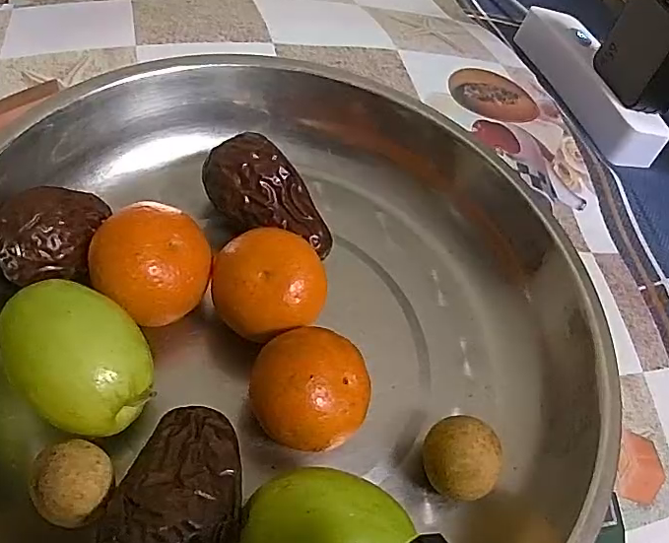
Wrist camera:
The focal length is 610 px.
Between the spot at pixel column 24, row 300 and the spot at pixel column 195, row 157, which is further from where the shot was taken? spot at pixel column 195, row 157
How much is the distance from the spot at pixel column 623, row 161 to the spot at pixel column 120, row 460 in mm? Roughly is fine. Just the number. 315
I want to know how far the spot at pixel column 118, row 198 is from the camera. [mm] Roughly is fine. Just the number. 218
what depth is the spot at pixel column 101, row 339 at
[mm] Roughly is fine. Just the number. 151
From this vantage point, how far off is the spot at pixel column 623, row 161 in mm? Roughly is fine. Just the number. 329
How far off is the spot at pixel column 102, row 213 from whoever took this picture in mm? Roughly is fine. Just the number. 194
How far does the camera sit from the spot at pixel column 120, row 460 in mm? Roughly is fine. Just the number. 164
